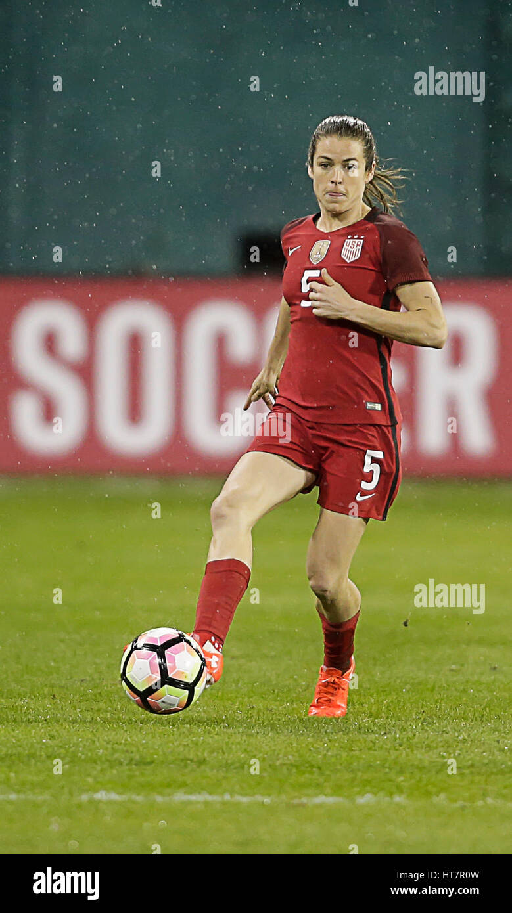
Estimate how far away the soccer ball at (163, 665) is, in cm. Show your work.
Endpoints: (163, 627), (163, 715)
Real span ≈ 26.2 cm
Apparent span = 715 - 627 = 88 px
Focal length ≈ 2790 px
Distance = focal length × real span / apparent span = 2790 × 26.2 / 88 = 830.7 cm
